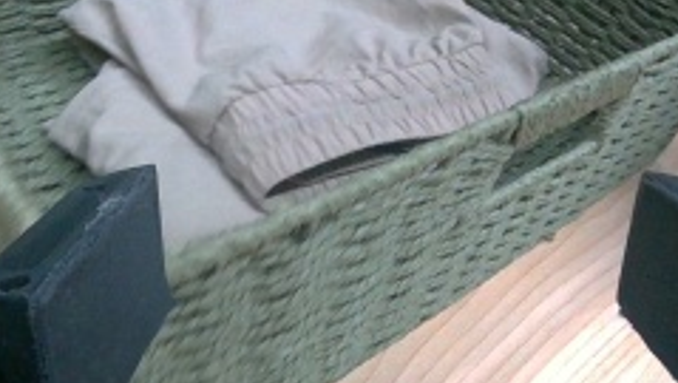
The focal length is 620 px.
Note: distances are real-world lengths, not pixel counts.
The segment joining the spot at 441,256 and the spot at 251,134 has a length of 10.0 centimeters.
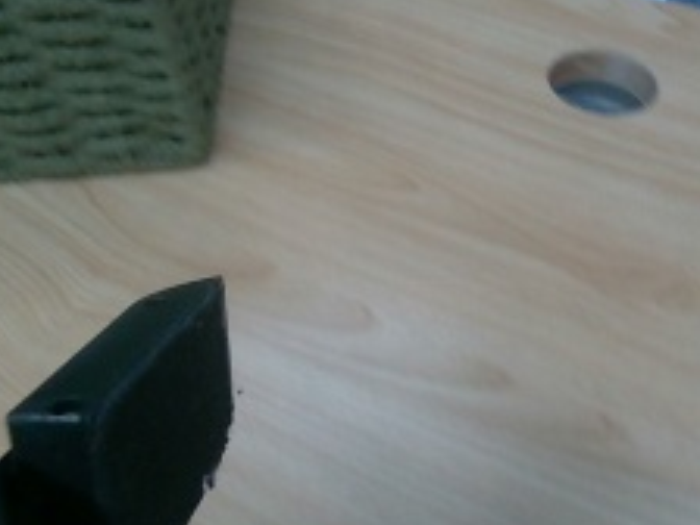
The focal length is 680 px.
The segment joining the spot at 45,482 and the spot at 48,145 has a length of 22.8 centimeters.
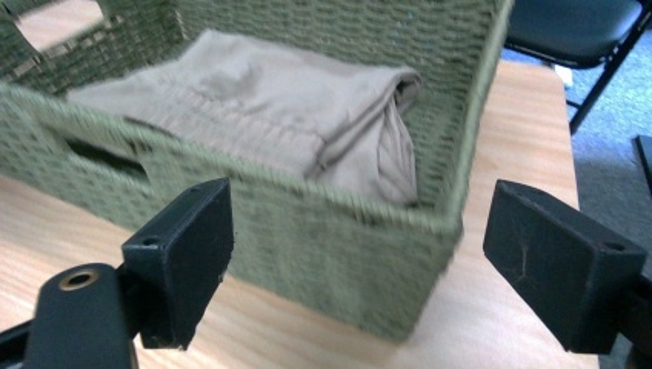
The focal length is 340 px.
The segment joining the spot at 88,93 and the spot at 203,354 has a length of 25.4 centimeters.
